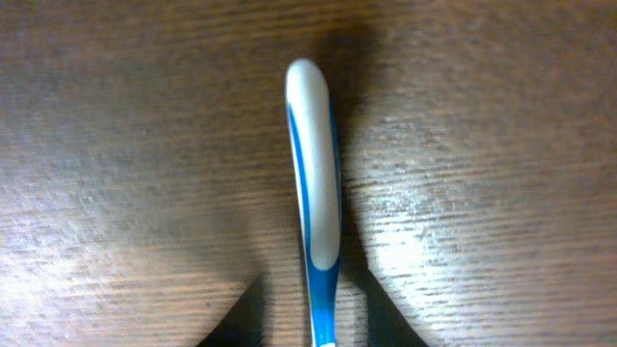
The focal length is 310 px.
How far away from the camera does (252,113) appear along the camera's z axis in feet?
0.24

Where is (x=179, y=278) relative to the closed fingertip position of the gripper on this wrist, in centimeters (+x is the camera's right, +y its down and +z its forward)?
(-3.9, -0.2, 0.2)

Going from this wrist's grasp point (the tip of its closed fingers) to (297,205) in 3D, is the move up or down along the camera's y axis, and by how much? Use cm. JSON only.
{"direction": "up", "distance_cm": 2.6}

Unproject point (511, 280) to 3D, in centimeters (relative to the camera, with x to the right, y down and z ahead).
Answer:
(6.4, 3.3, 9.6)

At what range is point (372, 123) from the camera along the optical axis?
0.07m

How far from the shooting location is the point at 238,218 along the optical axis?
0.09 meters

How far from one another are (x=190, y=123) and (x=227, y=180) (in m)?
0.02

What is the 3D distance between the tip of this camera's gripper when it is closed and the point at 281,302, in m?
0.01

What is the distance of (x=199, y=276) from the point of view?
0.10 metres

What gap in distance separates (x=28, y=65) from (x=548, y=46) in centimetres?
11.3

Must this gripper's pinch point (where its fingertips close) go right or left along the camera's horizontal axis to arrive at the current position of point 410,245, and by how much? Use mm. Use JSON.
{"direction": "right", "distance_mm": 30}

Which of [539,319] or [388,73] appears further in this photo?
[539,319]

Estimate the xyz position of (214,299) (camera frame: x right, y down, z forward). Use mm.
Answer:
(-29, 41, 101)

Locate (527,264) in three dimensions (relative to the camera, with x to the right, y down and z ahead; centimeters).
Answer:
(6.7, 2.8, 9.3)

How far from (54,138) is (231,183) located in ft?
0.14

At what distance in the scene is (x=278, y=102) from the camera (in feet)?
0.24

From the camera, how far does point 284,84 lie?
0.229ft

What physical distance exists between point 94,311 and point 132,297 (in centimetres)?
1.6

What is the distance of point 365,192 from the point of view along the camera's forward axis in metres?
0.08

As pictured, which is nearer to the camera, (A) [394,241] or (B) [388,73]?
(B) [388,73]

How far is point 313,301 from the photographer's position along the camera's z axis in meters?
0.09

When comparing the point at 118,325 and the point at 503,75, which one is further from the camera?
the point at 118,325

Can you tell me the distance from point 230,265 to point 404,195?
0.179 feet

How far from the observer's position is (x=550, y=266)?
0.09 meters

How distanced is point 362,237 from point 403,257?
0.01 meters
